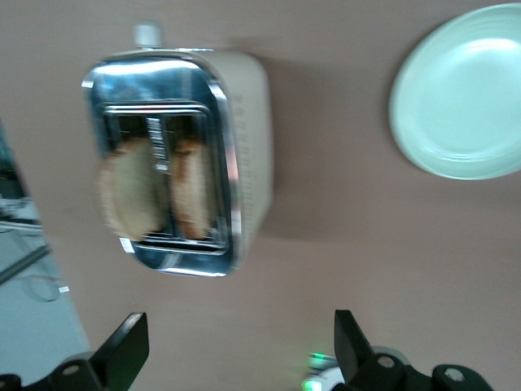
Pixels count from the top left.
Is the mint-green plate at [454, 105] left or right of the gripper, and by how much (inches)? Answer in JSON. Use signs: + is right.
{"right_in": 9.8}

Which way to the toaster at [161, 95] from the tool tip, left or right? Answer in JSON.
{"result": "left"}

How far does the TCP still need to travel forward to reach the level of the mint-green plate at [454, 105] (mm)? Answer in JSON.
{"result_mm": 243}

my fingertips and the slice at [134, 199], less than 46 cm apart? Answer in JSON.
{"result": true}

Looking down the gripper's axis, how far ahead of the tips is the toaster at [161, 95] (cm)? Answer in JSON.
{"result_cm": 13.7}

